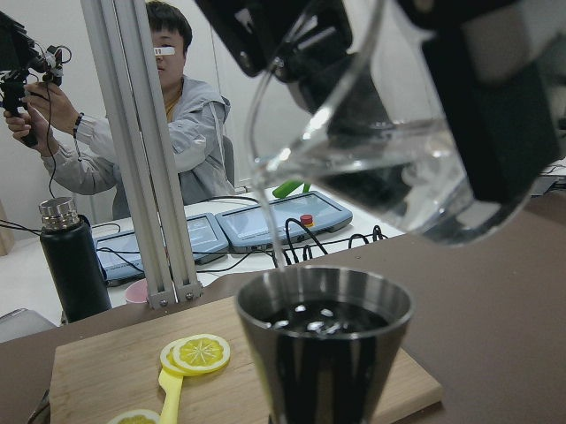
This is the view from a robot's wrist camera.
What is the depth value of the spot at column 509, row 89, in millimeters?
About 88 mm from the camera.
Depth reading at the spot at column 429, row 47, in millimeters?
I'd say 87 mm.
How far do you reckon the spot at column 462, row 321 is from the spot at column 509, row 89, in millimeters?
It comes to 434 mm.
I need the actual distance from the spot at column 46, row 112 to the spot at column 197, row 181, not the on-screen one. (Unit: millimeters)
I get 460 mm.
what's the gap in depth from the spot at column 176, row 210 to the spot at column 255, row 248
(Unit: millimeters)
That's about 387 mm.
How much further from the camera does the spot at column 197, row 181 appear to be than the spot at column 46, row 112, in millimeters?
Looks like 308 mm.
